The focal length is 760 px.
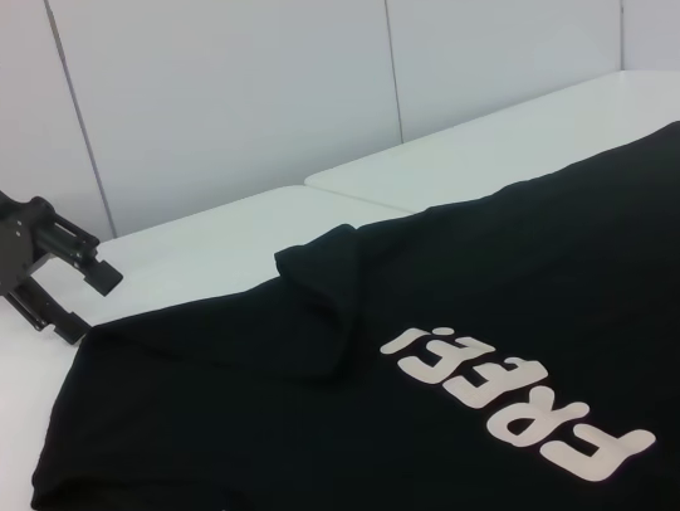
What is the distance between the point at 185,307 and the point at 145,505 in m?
0.215

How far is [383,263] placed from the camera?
597mm

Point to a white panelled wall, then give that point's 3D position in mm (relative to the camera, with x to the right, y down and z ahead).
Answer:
(245, 81), at (-109, -201, 887)

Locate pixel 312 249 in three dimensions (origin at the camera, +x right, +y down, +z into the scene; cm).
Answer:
(-2.2, -0.4, 59.1)

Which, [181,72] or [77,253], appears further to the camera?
[181,72]

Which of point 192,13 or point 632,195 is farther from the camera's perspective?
point 192,13

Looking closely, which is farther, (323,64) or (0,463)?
(323,64)

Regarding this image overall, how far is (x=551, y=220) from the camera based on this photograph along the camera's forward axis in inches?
24.78

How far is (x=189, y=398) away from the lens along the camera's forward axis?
1.480ft

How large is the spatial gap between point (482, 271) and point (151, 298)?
26.8cm

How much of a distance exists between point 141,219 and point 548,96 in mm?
594

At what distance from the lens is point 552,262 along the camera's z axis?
0.553 meters

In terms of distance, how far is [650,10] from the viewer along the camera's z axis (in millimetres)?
1082

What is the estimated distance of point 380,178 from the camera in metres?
0.852

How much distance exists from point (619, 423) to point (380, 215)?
39.3cm

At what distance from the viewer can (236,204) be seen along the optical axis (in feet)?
2.780

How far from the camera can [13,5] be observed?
0.756 metres

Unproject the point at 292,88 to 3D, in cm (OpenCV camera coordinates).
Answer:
(-5.7, -19.9, 91.8)
